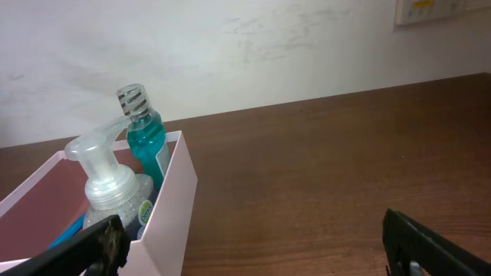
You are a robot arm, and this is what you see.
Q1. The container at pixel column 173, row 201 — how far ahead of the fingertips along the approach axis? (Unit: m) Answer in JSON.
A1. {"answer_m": 0.156}

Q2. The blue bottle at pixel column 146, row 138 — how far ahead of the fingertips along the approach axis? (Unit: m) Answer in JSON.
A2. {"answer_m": 0.188}

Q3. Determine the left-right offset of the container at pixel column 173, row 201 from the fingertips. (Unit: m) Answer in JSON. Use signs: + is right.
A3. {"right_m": -0.081}

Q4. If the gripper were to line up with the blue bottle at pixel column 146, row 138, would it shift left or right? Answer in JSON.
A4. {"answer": "left"}

